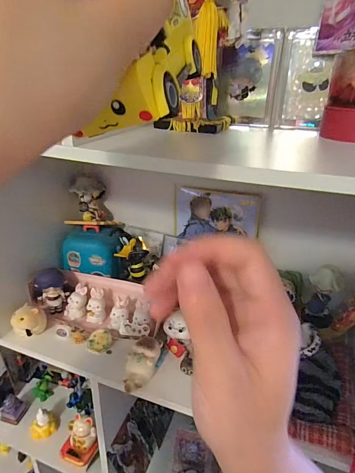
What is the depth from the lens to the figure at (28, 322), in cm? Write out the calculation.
Opposite edges: (10, 320), (47, 320)
Real span parallel to the image plane ≈ 5.3 cm
Apparent span = 47 - 10 = 37 px
Focal length ≈ 320 px
Distance from the camera = focal length * real span / apparent span = 320 * 5.3 / 37 = 45.8 cm
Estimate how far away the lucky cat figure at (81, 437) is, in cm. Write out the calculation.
Opposite edges: (79, 413), (79, 466)
Real span parallel to the image plane ≈ 9.9 cm
Apparent span = 466 - 413 = 53 px
Distance from the camera = focal length * real span / apparent span = 320 * 9.9 / 53 = 59.8 cm
